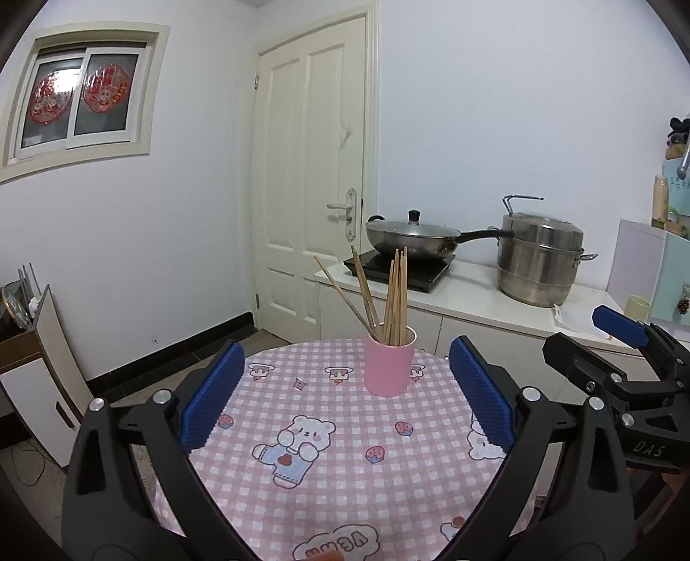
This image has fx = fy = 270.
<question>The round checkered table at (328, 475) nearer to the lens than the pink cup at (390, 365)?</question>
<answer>Yes</answer>
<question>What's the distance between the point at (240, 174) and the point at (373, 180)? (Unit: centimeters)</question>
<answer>98.3 cm</answer>
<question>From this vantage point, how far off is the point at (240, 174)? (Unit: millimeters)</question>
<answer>1620 mm</answer>
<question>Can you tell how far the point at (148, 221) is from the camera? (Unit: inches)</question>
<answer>46.0 in</answer>
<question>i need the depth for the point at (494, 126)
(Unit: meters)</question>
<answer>0.819 m</answer>
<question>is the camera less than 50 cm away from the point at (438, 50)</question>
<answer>No</answer>
